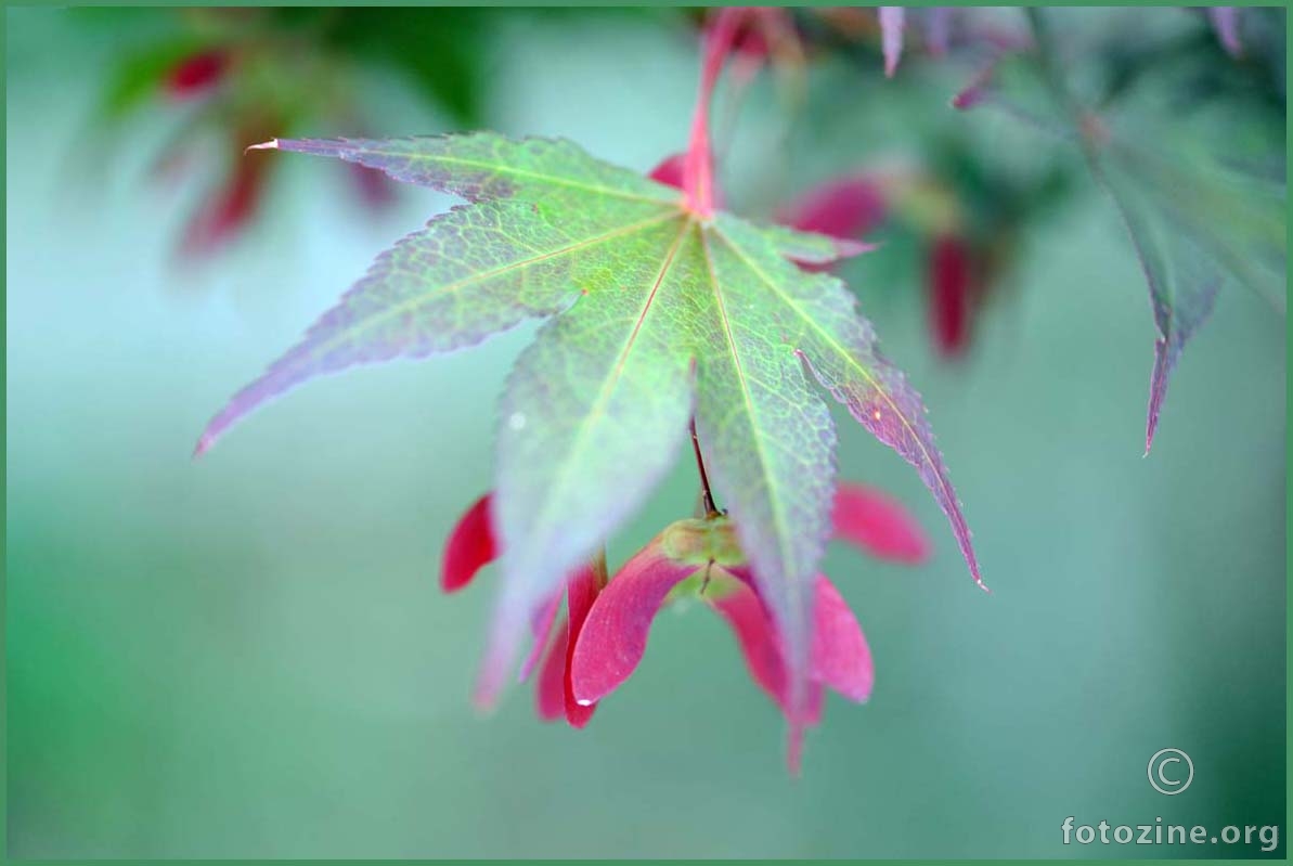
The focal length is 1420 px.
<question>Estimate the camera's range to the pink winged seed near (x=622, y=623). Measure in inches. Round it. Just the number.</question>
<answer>4</answer>
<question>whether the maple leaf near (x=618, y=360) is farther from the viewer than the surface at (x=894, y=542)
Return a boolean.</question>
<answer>false</answer>
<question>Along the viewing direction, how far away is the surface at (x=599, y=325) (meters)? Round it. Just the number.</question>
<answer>0.10</answer>
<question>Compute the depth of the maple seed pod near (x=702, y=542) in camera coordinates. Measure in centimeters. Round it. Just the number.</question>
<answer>11</answer>
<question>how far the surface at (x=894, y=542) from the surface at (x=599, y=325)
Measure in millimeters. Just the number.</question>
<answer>64</answer>
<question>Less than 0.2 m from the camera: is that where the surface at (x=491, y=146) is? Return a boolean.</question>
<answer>true</answer>
